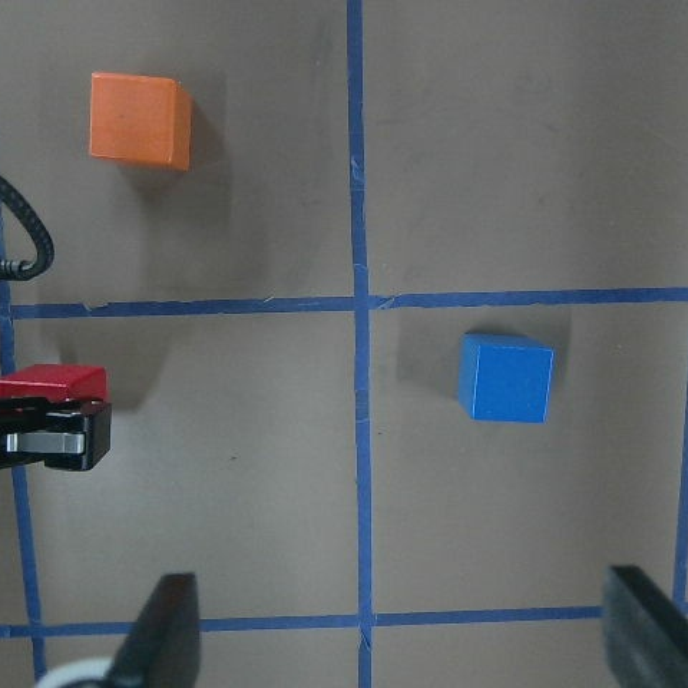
left or right: which way does the orange block located at [138, 113] go to reach the blue block located at [505, 373]? Answer in JSON.
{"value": "right"}
Hey, in this wrist-cam shot, is the blue block located at [505, 373] down or up from the orange block located at [138, 113]? Answer in JSON.
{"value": "down"}
To get to the red block located at [59, 383], must the blue block located at [505, 373] move right or left in the picture? Answer in JSON.
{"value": "left"}
vertically in the picture, does the orange block located at [138, 113] go down or up to reach the red block located at [59, 383]? Answer in JSON.
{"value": "down"}
